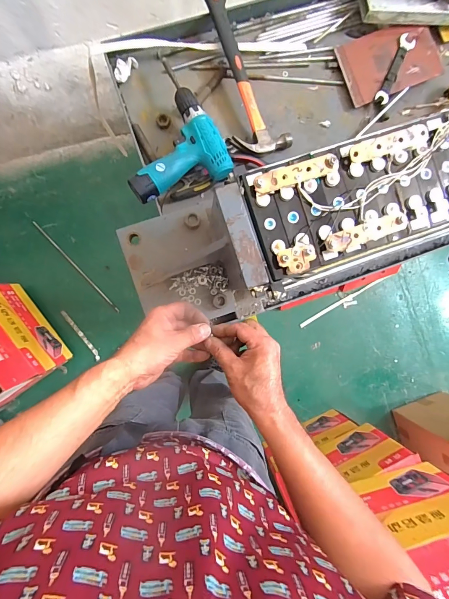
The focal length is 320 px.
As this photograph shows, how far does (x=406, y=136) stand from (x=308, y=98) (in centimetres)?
39.1

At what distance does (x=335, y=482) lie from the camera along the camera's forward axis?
36.0cm

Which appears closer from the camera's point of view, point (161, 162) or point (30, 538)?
point (30, 538)

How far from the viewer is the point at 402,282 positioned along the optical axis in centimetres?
144.5

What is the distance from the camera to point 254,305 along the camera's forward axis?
2.138 ft

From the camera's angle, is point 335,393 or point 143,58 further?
point 335,393

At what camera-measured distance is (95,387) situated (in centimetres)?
35.9

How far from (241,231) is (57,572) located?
340 millimetres

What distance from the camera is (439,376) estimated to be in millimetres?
1480

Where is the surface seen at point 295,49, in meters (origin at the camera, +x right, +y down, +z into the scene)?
(0.153, -0.536, 0.692)

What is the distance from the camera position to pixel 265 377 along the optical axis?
0.396 meters

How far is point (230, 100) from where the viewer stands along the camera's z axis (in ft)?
2.257

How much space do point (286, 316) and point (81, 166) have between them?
1.052 metres

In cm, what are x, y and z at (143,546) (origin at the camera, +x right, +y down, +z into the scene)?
(-5.9, 18.0, 23.3)

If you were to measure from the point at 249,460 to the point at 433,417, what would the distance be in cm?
113.0

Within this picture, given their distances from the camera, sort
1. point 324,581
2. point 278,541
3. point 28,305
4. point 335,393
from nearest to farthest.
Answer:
point 324,581, point 278,541, point 28,305, point 335,393

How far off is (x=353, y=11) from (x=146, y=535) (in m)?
0.967

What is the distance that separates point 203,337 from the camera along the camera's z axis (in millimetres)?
440

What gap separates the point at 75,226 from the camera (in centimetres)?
132.6

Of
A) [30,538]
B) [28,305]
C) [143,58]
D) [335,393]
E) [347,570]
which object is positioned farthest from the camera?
[335,393]

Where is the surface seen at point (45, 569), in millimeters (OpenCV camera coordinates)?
(-110, 166, 196)

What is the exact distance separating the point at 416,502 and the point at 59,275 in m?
1.403

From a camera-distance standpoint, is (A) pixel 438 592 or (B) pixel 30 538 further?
(A) pixel 438 592
